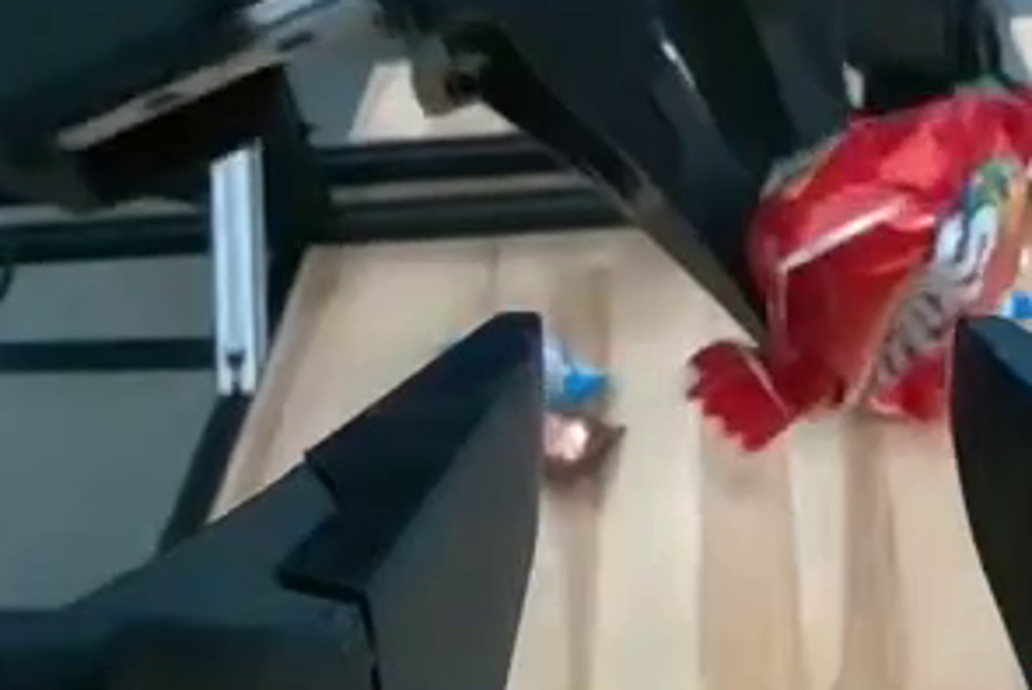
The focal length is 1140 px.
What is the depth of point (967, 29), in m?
0.580
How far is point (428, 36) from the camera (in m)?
0.148
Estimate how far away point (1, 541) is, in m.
1.529
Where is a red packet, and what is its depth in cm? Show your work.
Location: (890, 222)
Edge pixels: (772, 179), (999, 302)
Size in the image = sqrt((999 - 772)^2 + (302 - 179)^2) = 258 px
Physical size: about 3.5 cm
Depth = focal length * physical size / size in the image = 1140 * 3.5 / 258 = 15.5 cm
